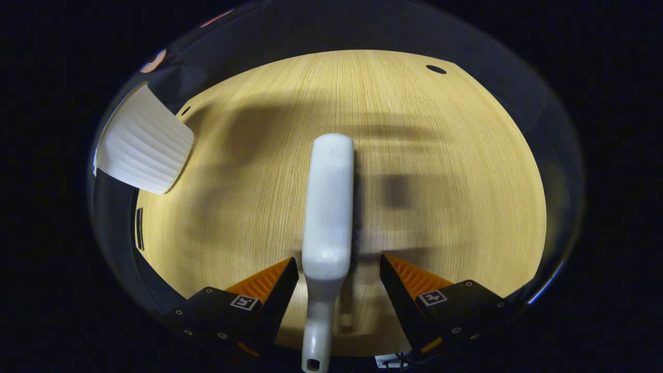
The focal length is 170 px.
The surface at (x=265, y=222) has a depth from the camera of 6.6 inches.
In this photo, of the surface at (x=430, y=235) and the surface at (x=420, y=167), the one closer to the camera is the surface at (x=430, y=235).
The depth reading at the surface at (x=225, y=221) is 6.9 inches.
